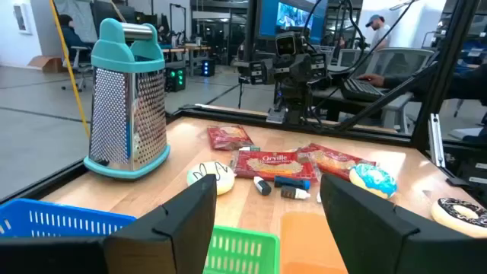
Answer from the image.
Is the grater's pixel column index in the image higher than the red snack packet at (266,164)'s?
no

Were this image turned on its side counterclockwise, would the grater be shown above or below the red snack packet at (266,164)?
below

